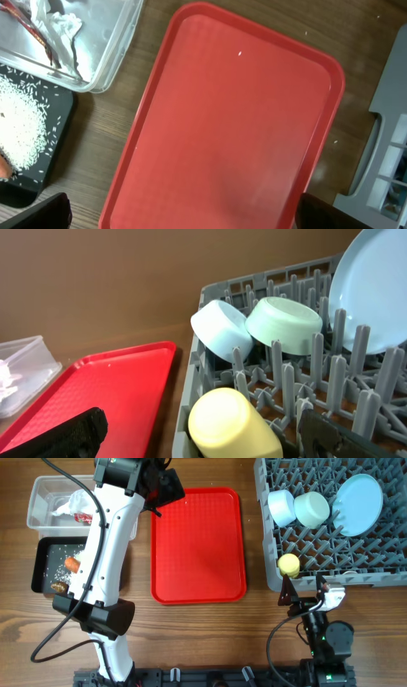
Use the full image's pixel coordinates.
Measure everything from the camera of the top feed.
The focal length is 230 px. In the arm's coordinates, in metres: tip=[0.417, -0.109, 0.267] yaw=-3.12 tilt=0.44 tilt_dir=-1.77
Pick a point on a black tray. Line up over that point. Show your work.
Black tray: pixel (55, 148)
Where the gripper would land: (167, 139)
Offset right in the picture ≈ -0.164 m
Offset up in the picture ≈ -0.013 m
Picture right, in the arm's axes = (cos(yaw), sin(yaw)) = (cos(-3.12), sin(-3.12)) = (-1.000, -0.022)
Picture up, in the arm's axes = (-sin(yaw), cos(yaw)) = (0.022, -1.000)
Move = offset right * picture right + offset up * picture up = -0.164 * (-1.000, -0.022) + (-0.013) * (0.022, -1.000) = (0.164, 0.017) m
Goal = tip + move = (0.417, -0.109) + (0.164, 0.017) = (0.581, -0.092) m
Length of the move = sqrt(0.164^2 + 0.017^2) = 0.165 m
Lined up already (within 0.02 m)? 0.165 >= 0.02, so no
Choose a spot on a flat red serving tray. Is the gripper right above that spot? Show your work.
Flat red serving tray: pixel (243, 122)
Where the gripper would land: (167, 139)
Offset right in the picture ≈ 0.124 m
Offset up in the picture ≈ 0.026 m
Picture right, in the arm's axes = (cos(yaw), sin(yaw)) = (cos(-3.12), sin(-3.12)) = (-1.000, -0.022)
Picture up, in the arm's axes = (-sin(yaw), cos(yaw)) = (0.022, -1.000)
Move = offset right * picture right + offset up * picture up = 0.124 * (-1.000, -0.022) + 0.026 * (0.022, -1.000) = (-0.123, -0.029) m
Goal = tip + move = (0.417, -0.109) + (-0.123, -0.029) = (0.294, -0.138) m
Length of the move = sqrt((-0.123)^2 + (-0.029)^2) = 0.126 m
Lined up (within 0.02 m)? 0.126 >= 0.02, so no
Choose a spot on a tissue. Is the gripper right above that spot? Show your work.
Tissue: pixel (63, 25)
Where the gripper would land: (167, 139)
Offset right in the picture ≈ -0.149 m
Offset up in the picture ≈ 0.164 m
Picture right, in the arm's axes = (cos(yaw), sin(yaw)) = (cos(-3.12), sin(-3.12)) = (-1.000, -0.022)
Picture up, in the arm's axes = (-sin(yaw), cos(yaw)) = (0.022, -1.000)
Move = offset right * picture right + offset up * picture up = -0.149 * (-1.000, -0.022) + 0.164 * (0.022, -1.000) = (0.153, -0.161) m
Goal = tip + move = (0.417, -0.109) + (0.153, -0.161) = (0.570, -0.270) m
Length of the move = sqrt(0.153^2 + (-0.161)^2) = 0.222 m
Lined up (within 0.02 m)? 0.222 >= 0.02, so no
